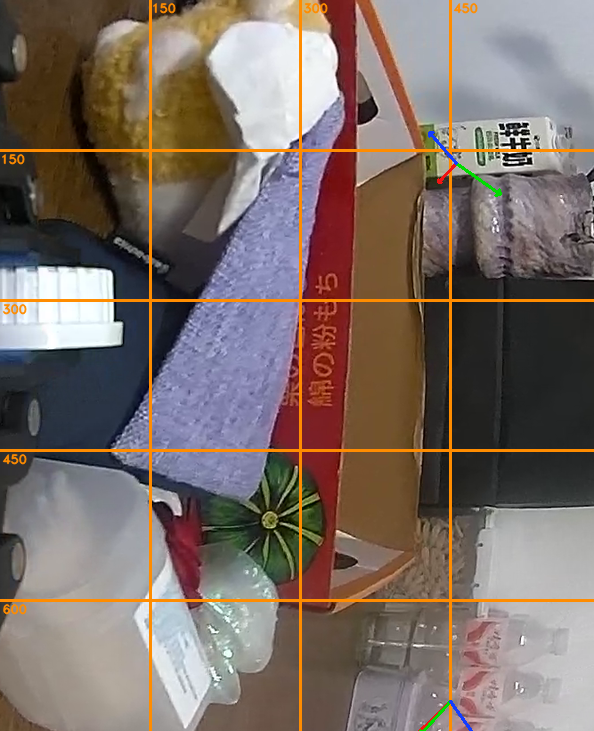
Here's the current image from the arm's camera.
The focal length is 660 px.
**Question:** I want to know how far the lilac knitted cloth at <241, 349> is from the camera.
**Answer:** approx. 221 mm

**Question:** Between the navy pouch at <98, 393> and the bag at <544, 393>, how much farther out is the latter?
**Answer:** approx. 506 mm

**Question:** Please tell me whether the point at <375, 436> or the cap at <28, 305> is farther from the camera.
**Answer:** the point at <375, 436>

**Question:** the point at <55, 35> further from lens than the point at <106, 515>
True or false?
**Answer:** true

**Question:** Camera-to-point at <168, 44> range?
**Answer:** approx. 187 mm

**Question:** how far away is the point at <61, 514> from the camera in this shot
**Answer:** approx. 148 mm

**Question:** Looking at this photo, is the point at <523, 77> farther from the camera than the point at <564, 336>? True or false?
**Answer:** true

